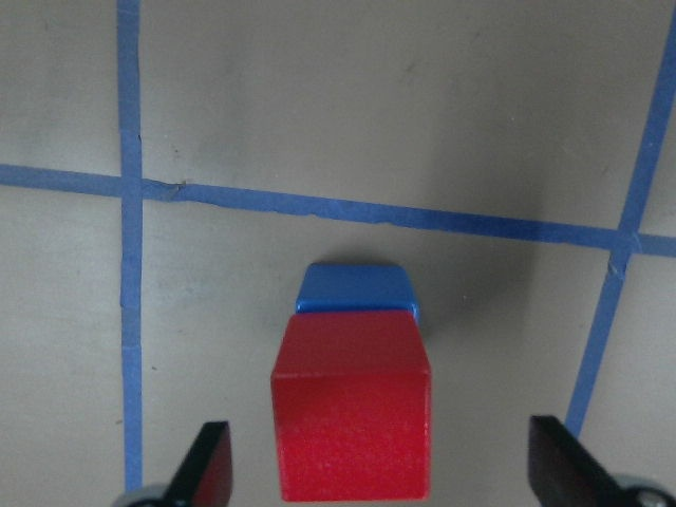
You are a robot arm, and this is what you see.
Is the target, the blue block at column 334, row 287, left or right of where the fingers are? It's left for the blue block at column 334, row 287.
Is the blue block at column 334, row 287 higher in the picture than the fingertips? Yes.
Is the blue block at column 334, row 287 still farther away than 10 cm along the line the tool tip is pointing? no
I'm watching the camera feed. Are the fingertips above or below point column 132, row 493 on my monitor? The fingertips appear above point column 132, row 493 in the photo.
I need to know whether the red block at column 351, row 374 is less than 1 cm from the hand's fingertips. no
